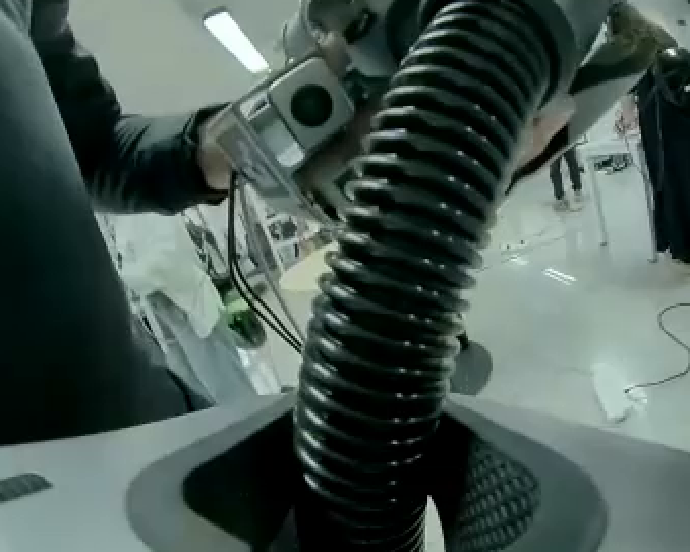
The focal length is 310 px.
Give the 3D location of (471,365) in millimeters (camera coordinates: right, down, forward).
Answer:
(622, 457, 1454)

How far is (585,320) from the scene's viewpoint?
1.333 meters

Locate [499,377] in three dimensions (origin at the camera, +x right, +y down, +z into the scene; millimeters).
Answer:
(701, 480, 1300)

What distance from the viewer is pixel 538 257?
221.7 cm

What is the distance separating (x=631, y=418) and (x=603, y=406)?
111 millimetres

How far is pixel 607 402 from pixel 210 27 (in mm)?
3191

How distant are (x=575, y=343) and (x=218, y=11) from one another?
308.4cm

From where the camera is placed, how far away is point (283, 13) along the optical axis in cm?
232.1

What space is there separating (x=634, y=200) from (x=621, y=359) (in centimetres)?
243.4

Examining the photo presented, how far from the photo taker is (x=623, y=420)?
0.788 m

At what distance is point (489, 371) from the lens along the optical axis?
4.425 feet

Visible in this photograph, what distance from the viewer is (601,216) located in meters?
1.834

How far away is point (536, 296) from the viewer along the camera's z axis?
1.755m

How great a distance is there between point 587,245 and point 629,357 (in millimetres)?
1380

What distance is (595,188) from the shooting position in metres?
1.782

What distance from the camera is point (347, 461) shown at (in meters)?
0.078

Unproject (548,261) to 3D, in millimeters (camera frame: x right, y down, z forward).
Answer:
(1543, -84, 2071)
